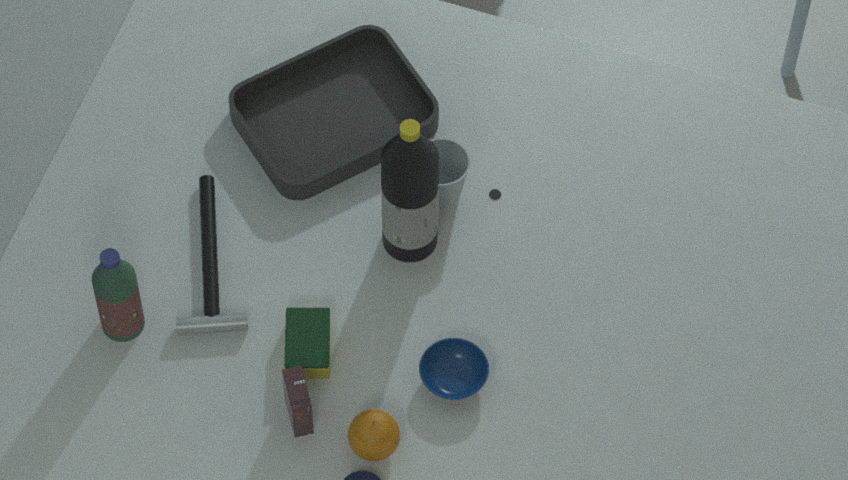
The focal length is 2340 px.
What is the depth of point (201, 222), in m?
3.698
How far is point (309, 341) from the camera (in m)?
3.561
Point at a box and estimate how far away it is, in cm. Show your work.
Location: (297, 401)
Edge pixels: (289, 368), (306, 434)
Apparent size = √((306 - 289)² + (434 - 368)²) = 68 px
Real size ≈ 10.7 cm
Depth = focal length × real size / apparent size = 2340 × 10.7 / 68 = 368.2 cm
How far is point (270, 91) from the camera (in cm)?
385.4
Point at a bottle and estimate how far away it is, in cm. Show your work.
Location: (409, 194)
Edge pixels: (381, 190), (438, 190)
Apparent size = 438 - 381 = 57 px
Real size ≈ 8.6 cm
Depth = focal length × real size / apparent size = 2340 × 8.6 / 57 = 353.1 cm
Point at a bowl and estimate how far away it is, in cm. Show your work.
Location: (453, 368)
Edge pixels: (419, 369), (488, 369)
Apparent size = 488 - 419 = 69 px
Real size ≈ 10.5 cm
Depth = focal length × real size / apparent size = 2340 × 10.5 / 69 = 356.1 cm
